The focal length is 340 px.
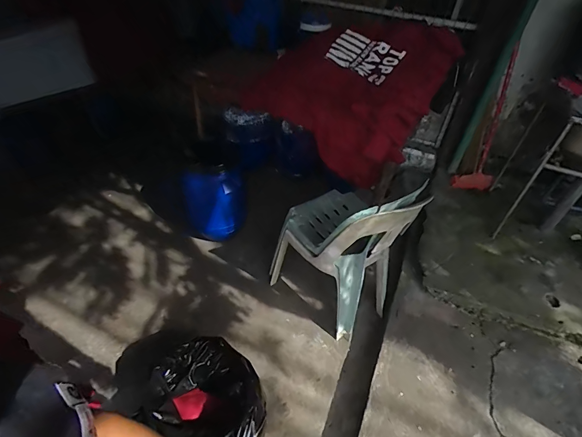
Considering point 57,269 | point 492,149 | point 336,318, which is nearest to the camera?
point 336,318

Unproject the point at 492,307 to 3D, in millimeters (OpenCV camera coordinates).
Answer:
(860, 381, 1451)

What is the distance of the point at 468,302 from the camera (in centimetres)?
148.1

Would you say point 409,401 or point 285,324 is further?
point 285,324

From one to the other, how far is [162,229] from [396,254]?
1.239 meters

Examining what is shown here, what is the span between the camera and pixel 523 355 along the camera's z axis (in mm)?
1352

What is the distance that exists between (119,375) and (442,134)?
2.084m

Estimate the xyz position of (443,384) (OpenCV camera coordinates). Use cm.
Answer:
(57.2, 62.2, 127.3)

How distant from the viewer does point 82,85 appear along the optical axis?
1.764 meters

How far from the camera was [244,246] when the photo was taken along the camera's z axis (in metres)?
1.770

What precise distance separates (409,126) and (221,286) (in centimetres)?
111.0

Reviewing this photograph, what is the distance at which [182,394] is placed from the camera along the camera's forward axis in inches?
43.80

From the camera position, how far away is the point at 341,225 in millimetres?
1098

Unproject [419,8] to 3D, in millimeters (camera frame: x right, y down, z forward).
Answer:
(680, -1115, 1802)

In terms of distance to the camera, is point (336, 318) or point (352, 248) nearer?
point (352, 248)

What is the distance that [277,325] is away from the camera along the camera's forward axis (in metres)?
1.530

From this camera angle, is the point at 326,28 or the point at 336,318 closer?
the point at 336,318

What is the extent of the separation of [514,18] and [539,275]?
1147 millimetres

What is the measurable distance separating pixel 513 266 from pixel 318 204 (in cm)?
94.4

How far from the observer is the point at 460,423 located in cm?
118.1

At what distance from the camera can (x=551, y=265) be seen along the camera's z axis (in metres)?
1.535

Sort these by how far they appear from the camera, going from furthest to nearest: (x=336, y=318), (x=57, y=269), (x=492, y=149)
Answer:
(x=492, y=149)
(x=57, y=269)
(x=336, y=318)

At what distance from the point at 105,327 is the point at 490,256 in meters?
1.780
